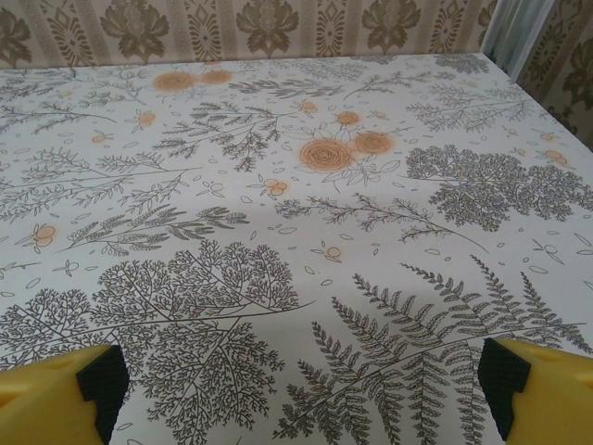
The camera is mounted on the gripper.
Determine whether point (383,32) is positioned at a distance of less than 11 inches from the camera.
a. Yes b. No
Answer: b. No
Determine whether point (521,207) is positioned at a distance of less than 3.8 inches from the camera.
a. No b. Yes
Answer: a. No
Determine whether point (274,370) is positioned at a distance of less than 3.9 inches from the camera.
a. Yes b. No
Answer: b. No
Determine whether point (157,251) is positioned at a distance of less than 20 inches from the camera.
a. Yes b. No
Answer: a. Yes
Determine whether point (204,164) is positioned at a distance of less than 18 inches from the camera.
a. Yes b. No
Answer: a. Yes
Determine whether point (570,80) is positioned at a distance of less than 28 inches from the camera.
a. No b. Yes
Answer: b. Yes
